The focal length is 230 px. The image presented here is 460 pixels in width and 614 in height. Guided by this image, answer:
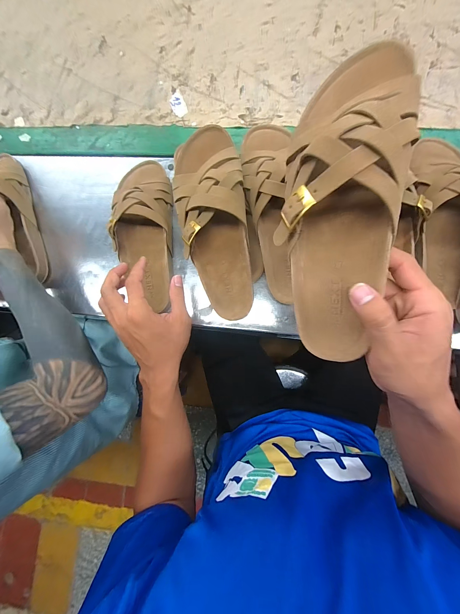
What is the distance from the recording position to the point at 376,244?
20.0 cm

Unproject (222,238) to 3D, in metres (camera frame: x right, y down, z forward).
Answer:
(-0.011, -0.102, 0.346)

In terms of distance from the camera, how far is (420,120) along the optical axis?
0.389 m

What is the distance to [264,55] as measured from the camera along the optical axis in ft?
1.418

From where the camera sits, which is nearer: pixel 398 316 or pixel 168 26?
pixel 398 316

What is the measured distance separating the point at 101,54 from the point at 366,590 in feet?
2.770

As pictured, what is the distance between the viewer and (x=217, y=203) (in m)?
0.290

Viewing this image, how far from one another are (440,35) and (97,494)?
208.3 centimetres

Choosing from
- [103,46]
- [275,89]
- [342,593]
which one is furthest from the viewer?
[103,46]

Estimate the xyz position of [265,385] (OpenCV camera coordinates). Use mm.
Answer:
(84, 186, 545)

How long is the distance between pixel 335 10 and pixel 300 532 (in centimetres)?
78.9

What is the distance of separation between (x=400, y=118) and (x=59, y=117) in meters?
0.593

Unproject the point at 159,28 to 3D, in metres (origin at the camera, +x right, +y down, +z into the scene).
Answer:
(-0.139, -0.550, 0.457)

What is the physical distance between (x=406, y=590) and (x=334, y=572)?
4.5 cm

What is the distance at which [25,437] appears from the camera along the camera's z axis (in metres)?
0.261

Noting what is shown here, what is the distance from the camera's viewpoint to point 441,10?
1.340 feet

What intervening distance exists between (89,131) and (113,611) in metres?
0.660

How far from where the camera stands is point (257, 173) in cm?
32.1

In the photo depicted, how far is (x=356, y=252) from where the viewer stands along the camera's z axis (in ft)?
0.693

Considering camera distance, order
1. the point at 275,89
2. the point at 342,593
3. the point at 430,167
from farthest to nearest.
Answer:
the point at 275,89 → the point at 430,167 → the point at 342,593

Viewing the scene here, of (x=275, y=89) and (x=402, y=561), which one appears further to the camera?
(x=275, y=89)

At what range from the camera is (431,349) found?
188mm
